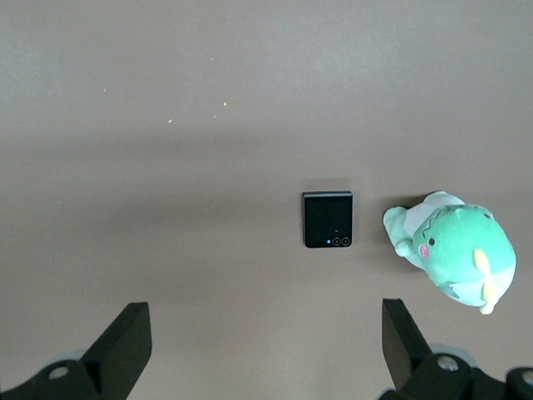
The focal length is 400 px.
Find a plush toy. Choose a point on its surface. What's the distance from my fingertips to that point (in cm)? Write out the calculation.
Where the fingertips would meet: at (266, 307), depth ≈ 16.4 cm
Plush toy: at (451, 238), depth ≈ 41.6 cm
Forward = object depth - fingertip depth = 41.6 - 16.4 = 25.2 cm
Right of the fingertips ≈ 17.9 cm
Down from the fingertips ≈ 1.9 cm
Straight-line distance = √(forward² + right² + down²) = √(25.2² + 17.9² + 1.9²) = 31.0 cm
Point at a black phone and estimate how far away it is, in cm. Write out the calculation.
Position in the image: (327, 209)
Edges: (327, 191), (327, 246)
Size in the image = 246 - 191 = 55 px
True size ≈ 8.4 cm
Depth = focal length · true size / size in the image = 400 · 8.4 / 55 = 61.1 cm
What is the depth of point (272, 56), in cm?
53.6
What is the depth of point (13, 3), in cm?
51.6
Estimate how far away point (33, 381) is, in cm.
10.2
